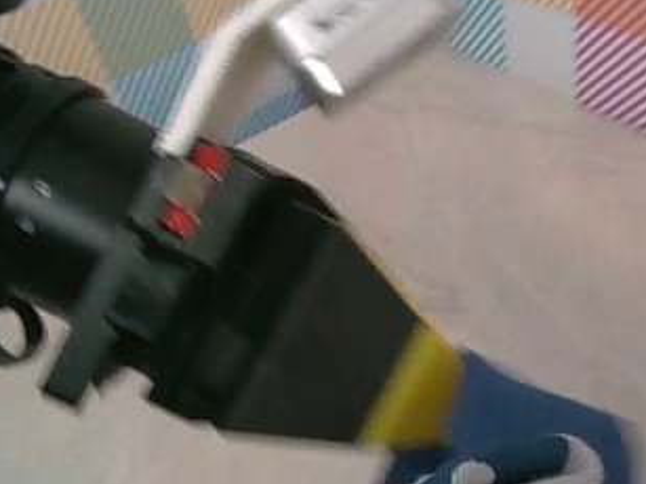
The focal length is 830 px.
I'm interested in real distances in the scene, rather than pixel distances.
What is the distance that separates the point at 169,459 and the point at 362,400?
33.5 cm

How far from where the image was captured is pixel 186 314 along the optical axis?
18.8 centimetres

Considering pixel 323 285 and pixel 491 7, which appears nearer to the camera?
pixel 323 285

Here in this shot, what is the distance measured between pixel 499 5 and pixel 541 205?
223 mm

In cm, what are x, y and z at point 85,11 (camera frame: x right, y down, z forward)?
(-19.5, -18.9, 72.8)

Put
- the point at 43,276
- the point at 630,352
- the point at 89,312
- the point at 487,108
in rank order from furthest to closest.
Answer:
the point at 487,108 > the point at 630,352 > the point at 43,276 > the point at 89,312

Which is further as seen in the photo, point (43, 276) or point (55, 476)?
point (55, 476)

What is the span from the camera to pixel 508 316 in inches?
20.91

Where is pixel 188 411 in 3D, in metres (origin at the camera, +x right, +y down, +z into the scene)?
(-0.033, 0.042, 0.204)

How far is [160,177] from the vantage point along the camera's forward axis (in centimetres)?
18.2

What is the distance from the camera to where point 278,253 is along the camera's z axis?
200 mm

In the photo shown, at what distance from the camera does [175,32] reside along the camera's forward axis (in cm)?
78.0

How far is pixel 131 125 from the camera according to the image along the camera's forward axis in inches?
8.57

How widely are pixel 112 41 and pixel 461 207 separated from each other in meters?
0.34

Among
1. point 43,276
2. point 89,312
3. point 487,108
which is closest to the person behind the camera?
point 89,312

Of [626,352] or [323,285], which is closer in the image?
[323,285]

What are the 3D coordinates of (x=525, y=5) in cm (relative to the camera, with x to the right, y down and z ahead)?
(17.4, -20.2, 71.4)

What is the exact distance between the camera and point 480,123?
2.362 ft

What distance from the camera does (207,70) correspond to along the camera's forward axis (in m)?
0.20

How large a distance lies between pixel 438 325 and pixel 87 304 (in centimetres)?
38.6

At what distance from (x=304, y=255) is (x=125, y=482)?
13.78 inches

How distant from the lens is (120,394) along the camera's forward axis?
0.56 metres

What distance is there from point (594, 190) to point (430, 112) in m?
0.19
